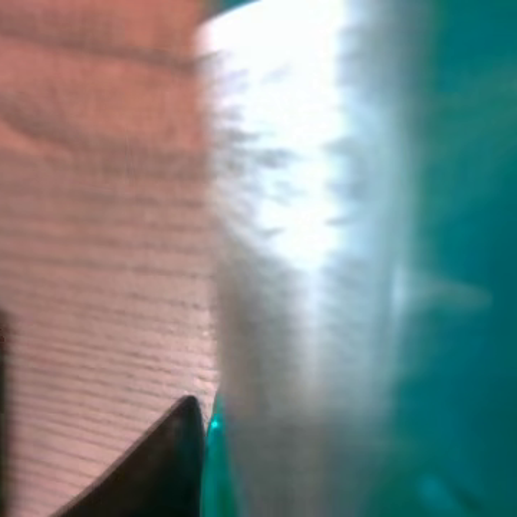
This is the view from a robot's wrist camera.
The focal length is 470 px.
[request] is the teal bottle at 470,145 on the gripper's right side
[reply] yep
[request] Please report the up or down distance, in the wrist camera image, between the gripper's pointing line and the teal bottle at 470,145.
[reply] up: 2.2 inches
